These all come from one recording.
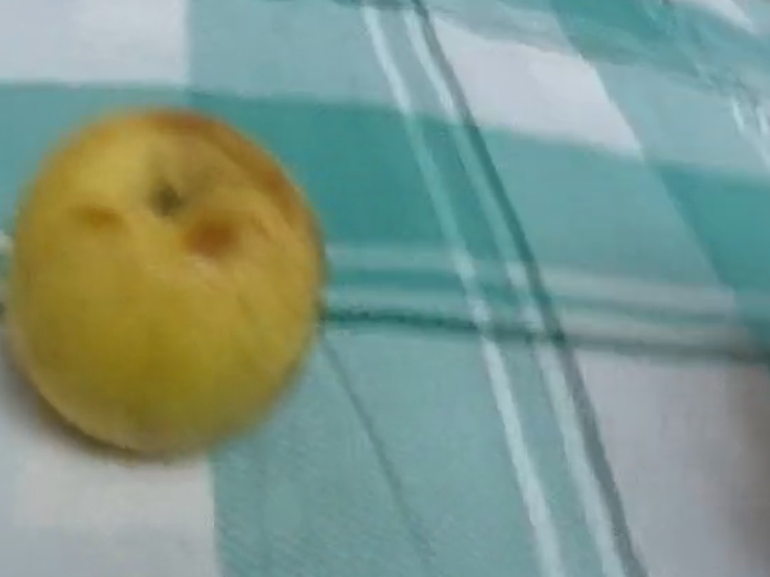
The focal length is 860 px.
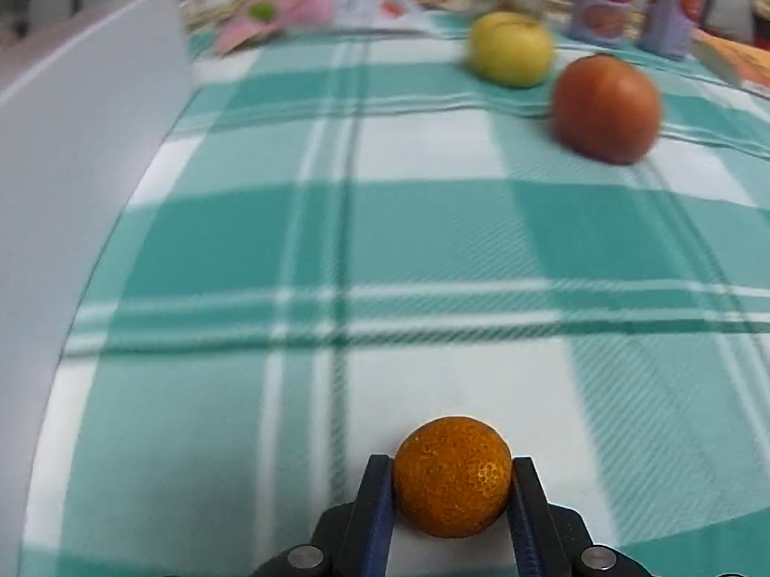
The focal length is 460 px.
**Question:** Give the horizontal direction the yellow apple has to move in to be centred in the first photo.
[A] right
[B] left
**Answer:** A

